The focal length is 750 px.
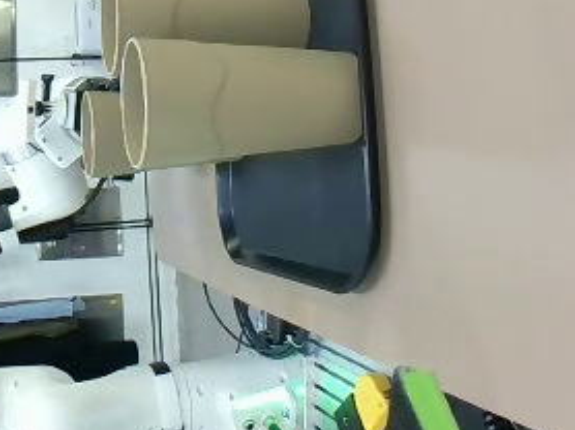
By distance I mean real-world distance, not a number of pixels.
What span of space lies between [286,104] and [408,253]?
4.90 inches

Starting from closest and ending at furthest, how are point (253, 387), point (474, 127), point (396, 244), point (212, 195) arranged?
point (474, 127)
point (396, 244)
point (212, 195)
point (253, 387)

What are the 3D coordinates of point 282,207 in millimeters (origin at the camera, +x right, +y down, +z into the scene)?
(-4, -6, 671)

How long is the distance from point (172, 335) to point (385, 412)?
3.689 meters

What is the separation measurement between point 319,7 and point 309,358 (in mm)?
558

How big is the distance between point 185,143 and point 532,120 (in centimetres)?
21.3

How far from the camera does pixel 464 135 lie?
1.367ft

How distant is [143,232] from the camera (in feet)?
14.116

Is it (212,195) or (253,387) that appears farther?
(253,387)

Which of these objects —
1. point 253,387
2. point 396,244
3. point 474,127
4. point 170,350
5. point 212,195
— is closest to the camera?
point 474,127

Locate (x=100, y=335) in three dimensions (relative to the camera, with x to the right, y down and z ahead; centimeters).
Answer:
(-104.9, 69.5, 410.1)

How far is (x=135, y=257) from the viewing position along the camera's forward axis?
4.279 metres

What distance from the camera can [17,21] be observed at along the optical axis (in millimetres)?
4080

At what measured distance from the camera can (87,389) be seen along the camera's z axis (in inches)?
37.20

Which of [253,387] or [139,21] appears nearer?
[139,21]

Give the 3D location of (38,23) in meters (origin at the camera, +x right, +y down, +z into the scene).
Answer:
(-1.454, -1.134, 4.125)

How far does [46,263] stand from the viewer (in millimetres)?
4084

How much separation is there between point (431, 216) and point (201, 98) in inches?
6.24

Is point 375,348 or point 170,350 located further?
point 170,350

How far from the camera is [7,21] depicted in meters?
4.052

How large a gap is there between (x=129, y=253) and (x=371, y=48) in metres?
3.903

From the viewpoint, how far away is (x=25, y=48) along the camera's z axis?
4.097 metres

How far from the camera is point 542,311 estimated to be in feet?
1.190
